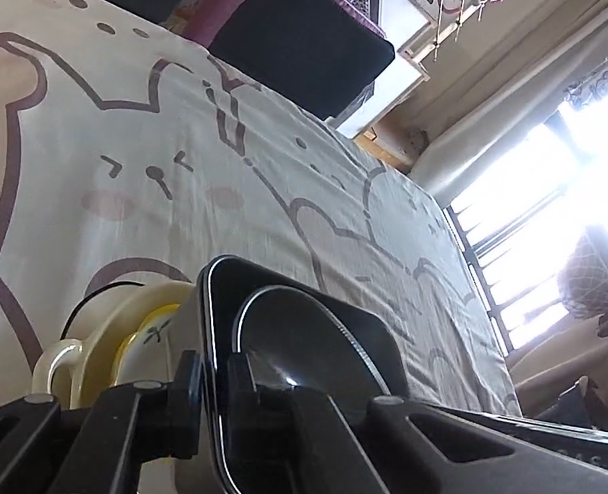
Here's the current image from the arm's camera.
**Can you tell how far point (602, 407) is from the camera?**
I'd say 1.85 m.

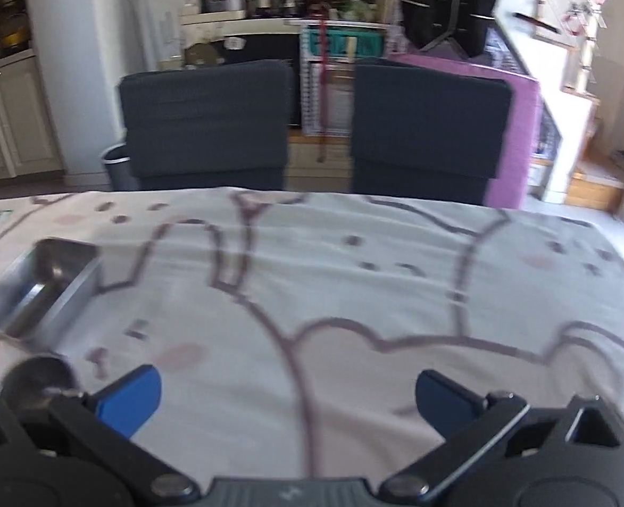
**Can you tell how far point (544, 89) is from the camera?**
I'd say 1.69 m.

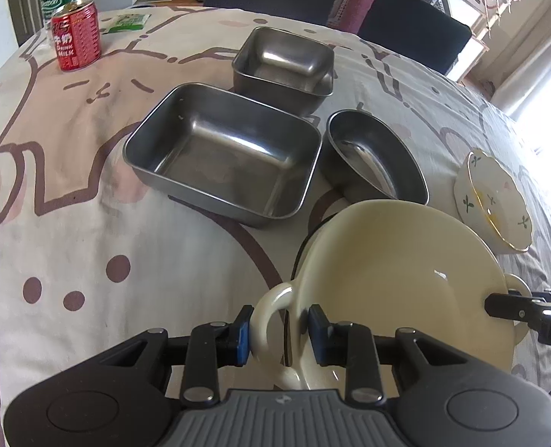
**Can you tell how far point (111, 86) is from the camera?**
I'd say 0.26 m.

